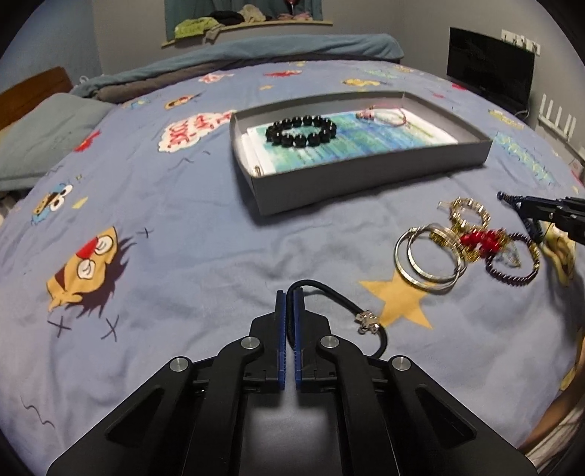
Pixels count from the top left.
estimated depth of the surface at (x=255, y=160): 23.3 centimetres
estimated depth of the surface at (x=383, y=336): 10.7 centimetres
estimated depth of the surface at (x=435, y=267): 13.2 centimetres
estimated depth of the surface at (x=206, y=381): 6.4 centimetres
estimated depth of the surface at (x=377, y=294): 12.5 centimetres
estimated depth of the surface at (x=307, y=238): 15.6 centimetres
